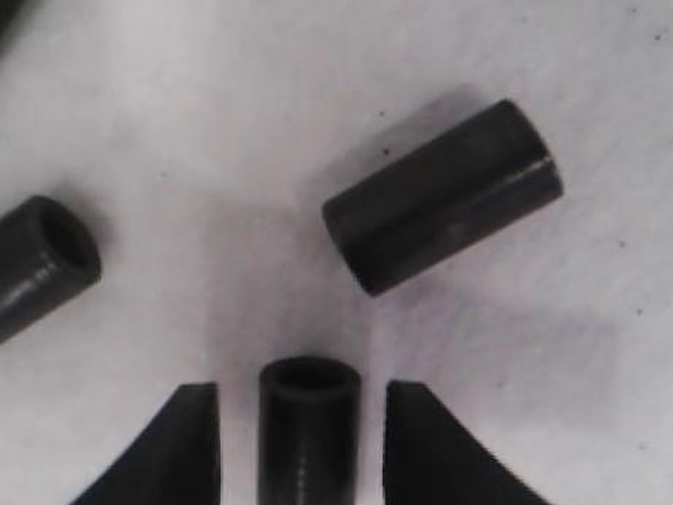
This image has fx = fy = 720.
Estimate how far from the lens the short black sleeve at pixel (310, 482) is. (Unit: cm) 12
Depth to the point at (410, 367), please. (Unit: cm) 13
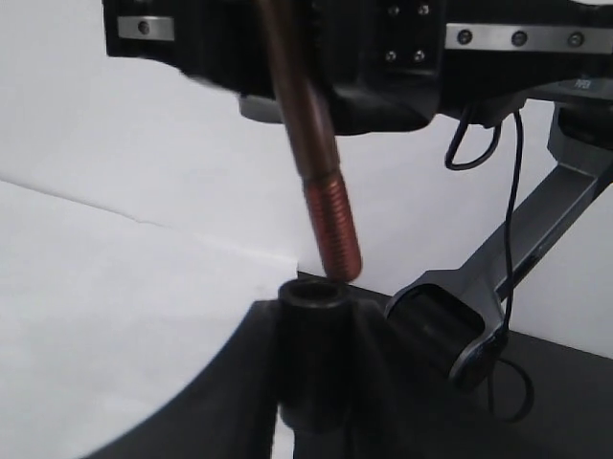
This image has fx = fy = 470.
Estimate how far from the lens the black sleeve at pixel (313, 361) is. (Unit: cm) 10
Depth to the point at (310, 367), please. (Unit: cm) 11
